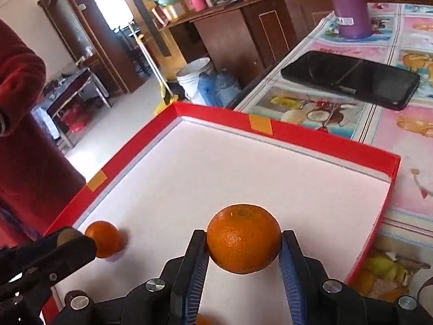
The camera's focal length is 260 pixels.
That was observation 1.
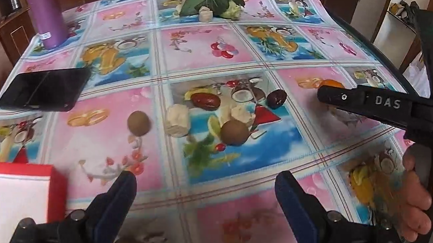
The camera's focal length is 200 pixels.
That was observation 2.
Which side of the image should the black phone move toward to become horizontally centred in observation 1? left
